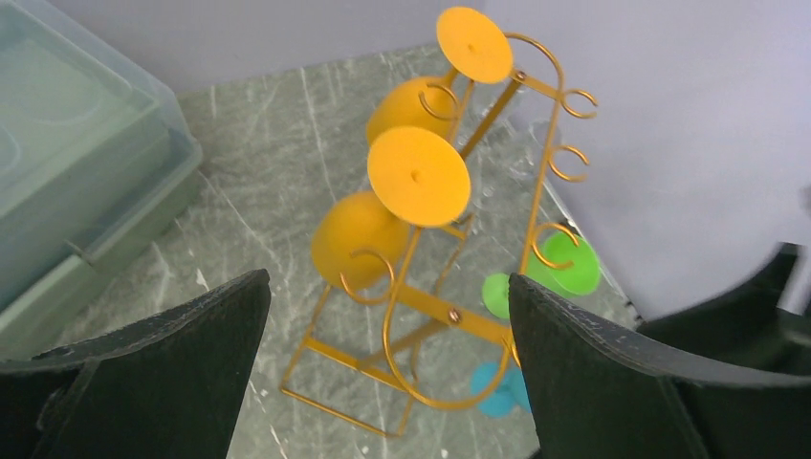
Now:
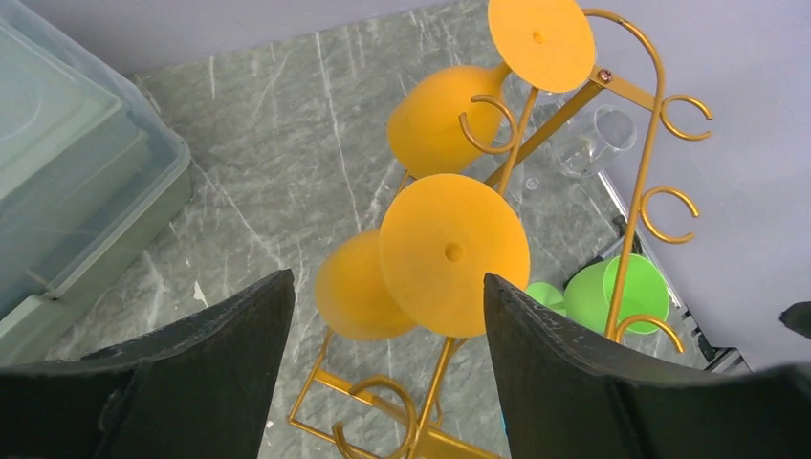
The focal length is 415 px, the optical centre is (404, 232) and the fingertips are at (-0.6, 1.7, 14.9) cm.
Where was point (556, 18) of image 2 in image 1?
[483, 36]
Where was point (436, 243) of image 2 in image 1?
[404, 170]
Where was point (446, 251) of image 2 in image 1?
[412, 175]
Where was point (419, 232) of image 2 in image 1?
[392, 162]
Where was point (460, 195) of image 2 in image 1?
[418, 139]
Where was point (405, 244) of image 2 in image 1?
[383, 168]
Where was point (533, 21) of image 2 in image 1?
[467, 38]
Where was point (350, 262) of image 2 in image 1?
[340, 214]
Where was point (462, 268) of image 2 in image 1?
[423, 186]
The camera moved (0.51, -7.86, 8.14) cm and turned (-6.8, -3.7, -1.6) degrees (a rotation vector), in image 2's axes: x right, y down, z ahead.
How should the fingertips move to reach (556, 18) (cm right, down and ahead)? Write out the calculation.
Match in image 1: (483, 36)
Lens distortion: small
Corrected for the turn = (483, 36) rotated by (6.8, 3.7, 1.6) degrees = (524, -29)
Parallax in y = -29 - 18 = -47 px
Pixels from centre = -29 - 232 = -261 px
Depth = (focal length * move down - pixels from centre * move ahead) / parallax = (415 * (-7.86) - (-261) * 8.14) / (-47) = (-3261.9 - (-2124.54)) / (-47) = -1137.36 / (-47) = 24.2 cm
Right of the camera ≈ 9.0 cm
Down from the camera ≈ -12.6 cm
Offset = (right, down, depth) - fingertips = (9.0, -12.6, 24.2) - (-0.6, 1.7, 14.9) = (9.6, -14.3, 9.3) cm
Between the fingers? no
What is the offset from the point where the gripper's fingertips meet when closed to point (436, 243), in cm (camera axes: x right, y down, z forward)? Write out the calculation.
Match in image 1: (404, 170)
Lens distortion: small
Corrected for the turn = (404, 170) rotated by (6.8, 3.7, 1.6) degrees = (434, 119)
Parallax in y = 119 - 243 = -124 px
Pixels from centre = 119 - 232 = -113 px
Depth = (focal length * move down - pixels from centre * move ahead) / parallax = (415 * (-7.86) - (-113) * 8.14) / (-124) = (-3261.9 - (-919.82)) / (-124) = -2342.08 / (-124) = 18.9 cm
Right of the camera = (x - centre x) * depth / focal length = (436 - 404) * 18.9 / 415 = 1.5 cm
Down from the camera = (y - centre y) * depth / focal length = (243 - 232) * 18.9 / 415 = 0.5 cm
Offset = (right, down, depth) - fingertips = (1.5, 0.5, 18.9) - (-0.6, 1.7, 14.9) = (2.1, -1.2, 4.0) cm
Between the fingers? no
